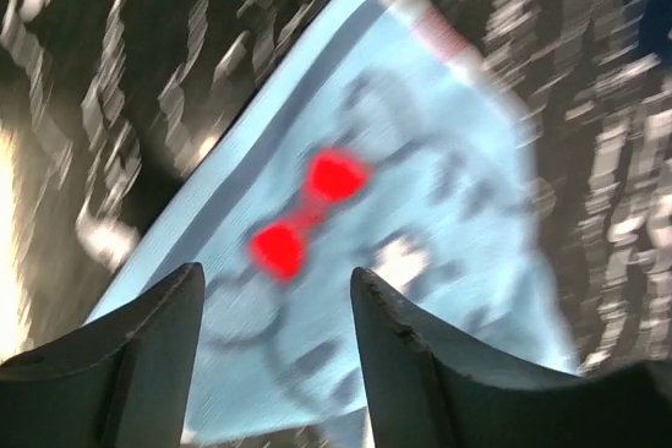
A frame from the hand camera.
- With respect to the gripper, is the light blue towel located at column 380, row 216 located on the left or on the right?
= right
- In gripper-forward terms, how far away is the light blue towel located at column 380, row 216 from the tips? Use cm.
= 7
